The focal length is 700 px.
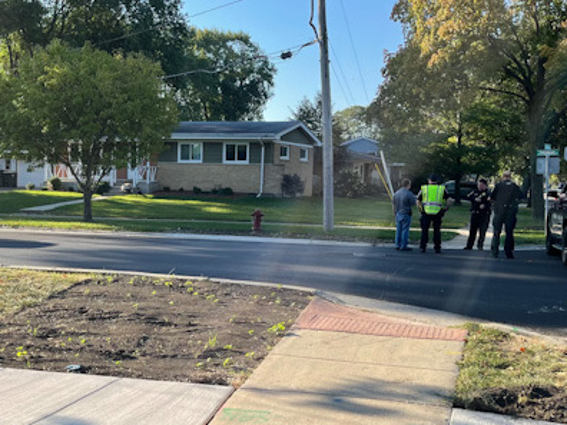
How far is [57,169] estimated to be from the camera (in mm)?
39978

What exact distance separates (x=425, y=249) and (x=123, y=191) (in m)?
24.8

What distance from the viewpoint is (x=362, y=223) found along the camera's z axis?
2418cm

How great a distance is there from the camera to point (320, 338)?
23.8ft

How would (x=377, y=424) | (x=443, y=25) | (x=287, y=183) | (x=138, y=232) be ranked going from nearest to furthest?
1. (x=377, y=424)
2. (x=138, y=232)
3. (x=443, y=25)
4. (x=287, y=183)

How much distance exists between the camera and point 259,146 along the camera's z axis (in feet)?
120

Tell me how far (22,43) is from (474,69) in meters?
29.0

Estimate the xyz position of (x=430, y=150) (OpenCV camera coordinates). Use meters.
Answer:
(8.64, -3.64, 42.64)

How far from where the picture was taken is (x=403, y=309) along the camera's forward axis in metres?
9.25

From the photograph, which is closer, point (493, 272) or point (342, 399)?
point (342, 399)

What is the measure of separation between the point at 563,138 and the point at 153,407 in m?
40.9

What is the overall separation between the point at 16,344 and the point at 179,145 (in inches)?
1256

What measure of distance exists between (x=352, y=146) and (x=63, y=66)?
46097mm

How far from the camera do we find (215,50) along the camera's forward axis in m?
72.3

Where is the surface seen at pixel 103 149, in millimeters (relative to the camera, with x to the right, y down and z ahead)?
(-6140, -2156, 23664)

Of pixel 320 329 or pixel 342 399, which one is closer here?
pixel 342 399

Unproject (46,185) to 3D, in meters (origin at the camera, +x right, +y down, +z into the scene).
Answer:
(-13.59, -1.57, 39.45)

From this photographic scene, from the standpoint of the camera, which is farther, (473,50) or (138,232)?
(473,50)

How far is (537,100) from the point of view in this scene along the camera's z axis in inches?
1131

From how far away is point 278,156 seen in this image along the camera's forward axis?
37457mm

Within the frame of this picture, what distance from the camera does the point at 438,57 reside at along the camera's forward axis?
27.1 m

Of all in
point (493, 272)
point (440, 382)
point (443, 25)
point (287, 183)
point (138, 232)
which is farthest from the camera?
point (287, 183)

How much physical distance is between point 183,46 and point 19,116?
95.6 feet
